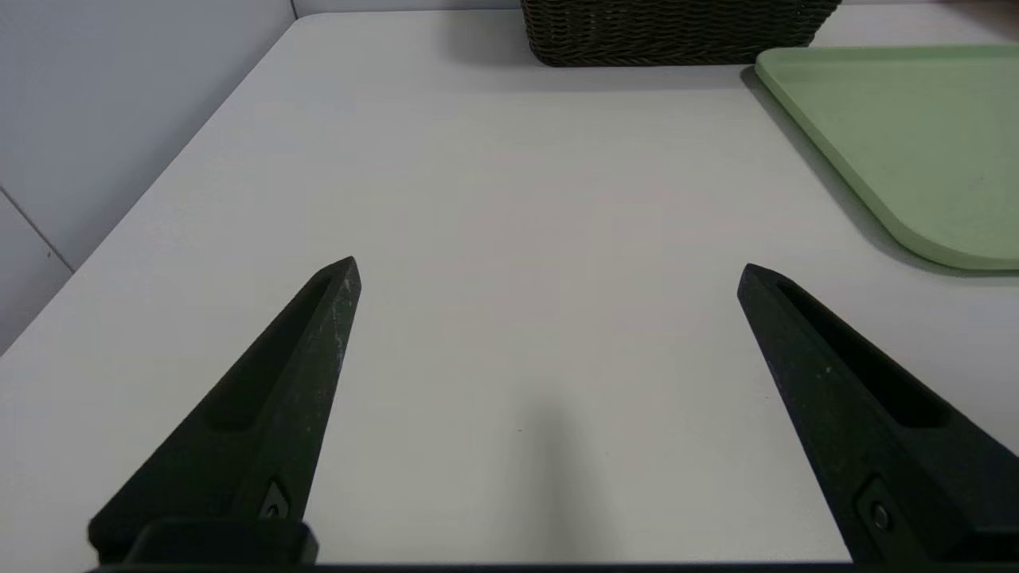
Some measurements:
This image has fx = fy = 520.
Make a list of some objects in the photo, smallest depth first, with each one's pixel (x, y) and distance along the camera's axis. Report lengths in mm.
green tray: [927, 138]; 337 mm
black wicker basket: [560, 33]; 408 mm

